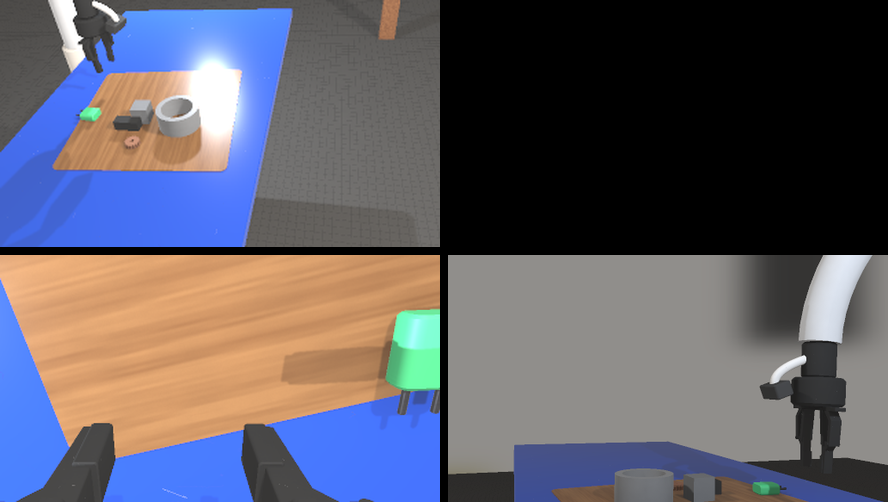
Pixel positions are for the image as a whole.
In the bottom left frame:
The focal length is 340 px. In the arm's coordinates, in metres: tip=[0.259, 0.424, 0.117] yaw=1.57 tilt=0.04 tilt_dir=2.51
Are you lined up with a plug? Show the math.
Plug: at (433, 352)
Going straight down, the gripper lands at: (176, 383)
Gap right in the image ≈ 0.129 m
Gap up in the image ≈ 0.023 m
Image right, in the arm's axes = (cos(yaw), sin(yaw)) = (cos(1.57), sin(1.57)) = (0.001, 1.000)
Image up, in the arm's axes = (-sin(yaw), cos(yaw)) = (-1.000, 0.001)
Move = gap right × image right + gap up × image up = 0.129 × (0.001, 1.000) + 0.023 × (-1.000, 0.001) = (-0.023, 0.129) m
Goal = tip + move = (0.259, 0.424) + (-0.023, 0.129) = (0.236, 0.553) m
Distance to move = √((-0.023)² + 0.129²) = 0.131 m
Lined up (within 0.02 m)? 0.131 ≥ 0.02, so no
